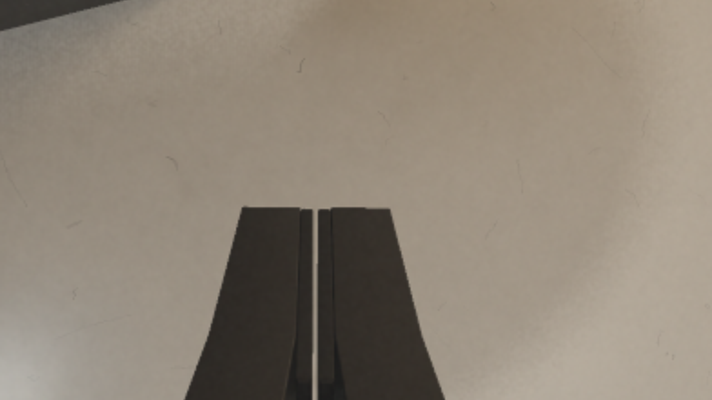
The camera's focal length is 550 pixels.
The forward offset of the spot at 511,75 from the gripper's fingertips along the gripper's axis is 3.3 inches.
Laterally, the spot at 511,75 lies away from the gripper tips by 2.4 inches to the right.
